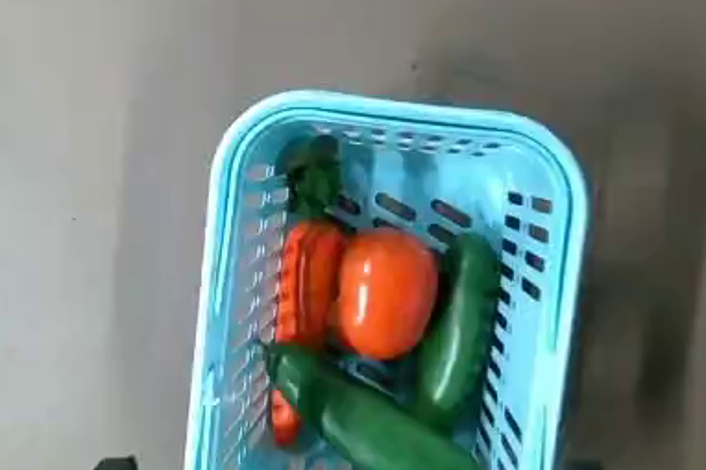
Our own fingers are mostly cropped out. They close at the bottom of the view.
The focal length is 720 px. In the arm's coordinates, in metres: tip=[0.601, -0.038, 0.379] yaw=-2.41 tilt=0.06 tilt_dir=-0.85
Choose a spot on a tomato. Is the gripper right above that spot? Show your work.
Tomato: pixel (389, 291)
Where the gripper would land: (384, 274)
Error right in the picture ≈ 0.003 m
Error up in the picture ≈ -0.011 m
Picture right, in the arm's axes = (cos(yaw), sin(yaw)) = (cos(-2.41), sin(-2.41)) = (-0.744, -0.668)
Picture up, in the arm's axes = (-sin(yaw), cos(yaw)) = (0.668, -0.744)
Move = error right · picture right + error up · picture up = 0.003 · (-0.744, -0.668) + (-0.011) · (0.668, -0.744) = (-0.010, 0.006) m
New position = tip + move = (0.601, -0.038) + (-0.010, 0.006) = (0.591, -0.032) m
Distance to move = √((-0.010)² + 0.006²) = 0.012 m
Lined up (within 0.02 m)? 0.012 < 0.02, so yes
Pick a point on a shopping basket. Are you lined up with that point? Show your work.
Shopping basket: pixel (542, 322)
Where the gripper would land: (384, 274)
Error right in the picture ≈ 0.089 m
Error up in the picture ≈ -0.019 m
Picture right, in the arm's axes = (cos(yaw), sin(yaw)) = (cos(-2.41), sin(-2.41)) = (-0.744, -0.668)
Picture up, in the arm's axes = (-sin(yaw), cos(yaw)) = (0.668, -0.744)
Move = error right · picture right + error up · picture up = 0.089 · (-0.744, -0.668) + (-0.019) · (0.668, -0.744) = (-0.079, -0.045) m
New position = tip + move = (0.601, -0.038) + (-0.079, -0.045) = (0.522, -0.083) m
Distance to move = √((-0.079)² + (-0.045)²) = 0.091 m
Lined up (within 0.02 m)? 0.091 ≥ 0.02, so no
